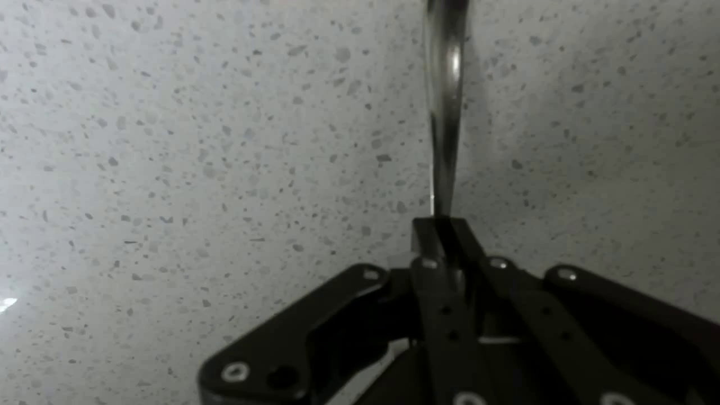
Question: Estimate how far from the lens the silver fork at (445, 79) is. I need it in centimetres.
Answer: Its depth is about 15.3 cm.

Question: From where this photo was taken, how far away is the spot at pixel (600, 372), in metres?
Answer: 0.075 m from the camera.

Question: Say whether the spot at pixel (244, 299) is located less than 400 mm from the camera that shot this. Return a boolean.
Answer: true

